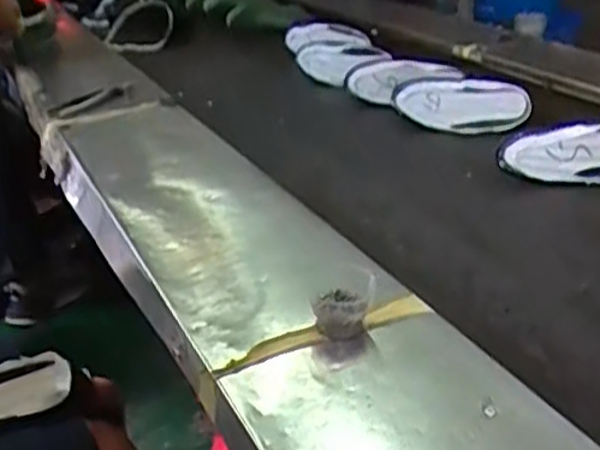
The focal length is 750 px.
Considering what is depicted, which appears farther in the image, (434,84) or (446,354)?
(434,84)

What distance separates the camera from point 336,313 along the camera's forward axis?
2.300ft

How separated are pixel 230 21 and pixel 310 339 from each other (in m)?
1.69

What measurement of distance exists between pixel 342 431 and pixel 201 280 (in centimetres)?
29.3

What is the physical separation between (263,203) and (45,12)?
1.46 meters

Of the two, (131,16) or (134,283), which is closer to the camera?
(134,283)

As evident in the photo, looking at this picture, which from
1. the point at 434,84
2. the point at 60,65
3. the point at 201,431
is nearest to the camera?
the point at 434,84

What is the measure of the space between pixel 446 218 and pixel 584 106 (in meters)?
0.69

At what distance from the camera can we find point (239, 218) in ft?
3.27

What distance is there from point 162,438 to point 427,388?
121.3 centimetres

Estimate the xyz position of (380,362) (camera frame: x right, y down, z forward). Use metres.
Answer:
(0.074, 0.126, 0.685)

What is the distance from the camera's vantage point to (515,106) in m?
1.27

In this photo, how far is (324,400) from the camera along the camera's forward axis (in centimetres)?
64.3

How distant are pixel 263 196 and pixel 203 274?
9.02 inches

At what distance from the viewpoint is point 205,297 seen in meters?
0.79

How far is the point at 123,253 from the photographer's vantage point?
1.00m

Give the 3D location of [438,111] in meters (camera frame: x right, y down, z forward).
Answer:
(0.243, -0.200, 1.313)

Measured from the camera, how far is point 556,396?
0.66 metres

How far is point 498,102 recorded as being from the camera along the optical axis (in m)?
1.27

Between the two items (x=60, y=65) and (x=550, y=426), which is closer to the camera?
(x=550, y=426)

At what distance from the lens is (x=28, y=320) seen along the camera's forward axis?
209.5cm

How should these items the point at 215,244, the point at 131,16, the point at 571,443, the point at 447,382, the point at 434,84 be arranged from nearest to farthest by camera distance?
the point at 571,443 < the point at 447,382 < the point at 215,244 < the point at 434,84 < the point at 131,16

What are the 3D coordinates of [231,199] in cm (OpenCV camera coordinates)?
(-9.6, -3.6, 106.0)
